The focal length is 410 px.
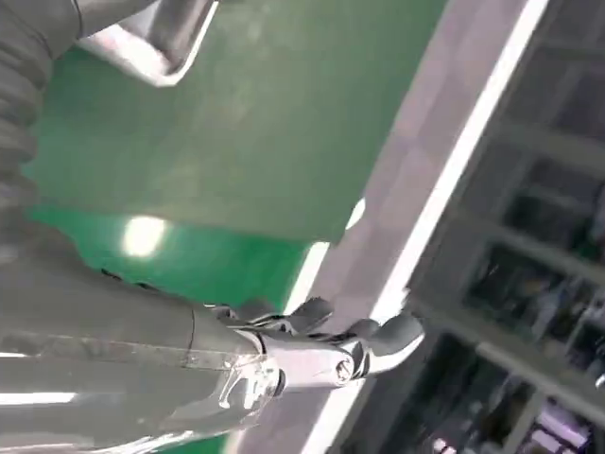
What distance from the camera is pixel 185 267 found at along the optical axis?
54.0 centimetres

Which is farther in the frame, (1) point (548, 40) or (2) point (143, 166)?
(1) point (548, 40)

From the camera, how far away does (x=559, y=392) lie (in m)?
2.130

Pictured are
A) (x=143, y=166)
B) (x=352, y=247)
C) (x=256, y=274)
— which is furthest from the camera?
(x=352, y=247)

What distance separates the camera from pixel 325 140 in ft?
1.770

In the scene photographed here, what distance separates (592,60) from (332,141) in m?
2.537

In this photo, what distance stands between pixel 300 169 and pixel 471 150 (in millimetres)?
2201

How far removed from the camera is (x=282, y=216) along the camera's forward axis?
0.541 metres

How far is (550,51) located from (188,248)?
273.1 centimetres

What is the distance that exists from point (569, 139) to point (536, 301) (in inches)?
37.57

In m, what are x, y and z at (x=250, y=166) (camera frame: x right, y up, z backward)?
(-0.059, 0.068, -0.466)

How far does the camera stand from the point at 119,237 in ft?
1.476

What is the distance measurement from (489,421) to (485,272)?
904 mm

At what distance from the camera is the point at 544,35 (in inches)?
95.63

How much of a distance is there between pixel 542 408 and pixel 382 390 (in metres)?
0.993

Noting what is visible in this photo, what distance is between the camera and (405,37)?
565 mm

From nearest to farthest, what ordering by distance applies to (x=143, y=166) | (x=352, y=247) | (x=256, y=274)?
(x=143, y=166) → (x=256, y=274) → (x=352, y=247)

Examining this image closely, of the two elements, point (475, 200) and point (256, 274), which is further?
point (475, 200)

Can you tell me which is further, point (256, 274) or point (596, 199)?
point (596, 199)

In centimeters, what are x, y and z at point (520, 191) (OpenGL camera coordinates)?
(135.9, 22.1, -250.2)

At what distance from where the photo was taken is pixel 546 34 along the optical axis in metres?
2.432

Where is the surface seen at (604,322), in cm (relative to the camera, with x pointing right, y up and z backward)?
(166.5, -52.5, -218.2)

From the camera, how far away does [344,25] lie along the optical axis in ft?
1.553
